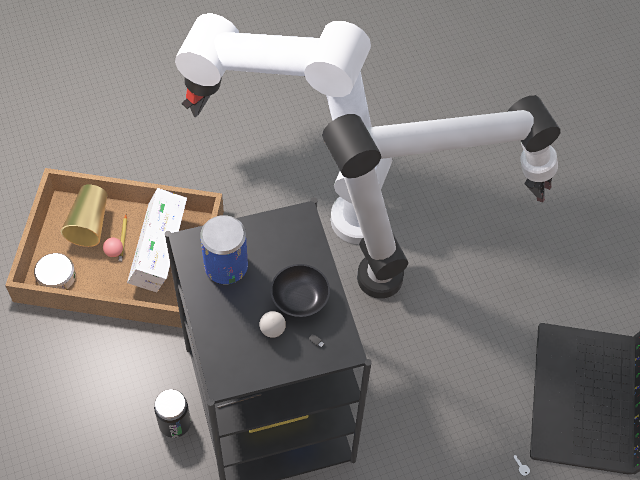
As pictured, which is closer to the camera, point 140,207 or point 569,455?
point 569,455

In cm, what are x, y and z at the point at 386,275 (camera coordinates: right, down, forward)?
(13.9, 7.4, 234.6)

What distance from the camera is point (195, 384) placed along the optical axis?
2313 millimetres

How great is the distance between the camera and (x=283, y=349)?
1834 millimetres

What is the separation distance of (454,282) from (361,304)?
0.212 m

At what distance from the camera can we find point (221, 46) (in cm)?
212.6

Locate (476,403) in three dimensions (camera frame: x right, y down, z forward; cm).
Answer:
(32.3, 33.7, 230.8)

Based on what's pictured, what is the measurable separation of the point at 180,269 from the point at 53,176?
2.328ft

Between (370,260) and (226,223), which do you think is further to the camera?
(370,260)

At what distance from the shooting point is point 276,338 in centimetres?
184.3

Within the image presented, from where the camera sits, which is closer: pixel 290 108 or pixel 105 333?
pixel 105 333

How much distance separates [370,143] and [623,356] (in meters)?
0.819

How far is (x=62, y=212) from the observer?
2.511 meters

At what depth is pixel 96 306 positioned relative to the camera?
7.718 ft

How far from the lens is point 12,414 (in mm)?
2271

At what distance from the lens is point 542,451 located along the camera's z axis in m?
2.246

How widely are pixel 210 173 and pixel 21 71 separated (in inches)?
21.77
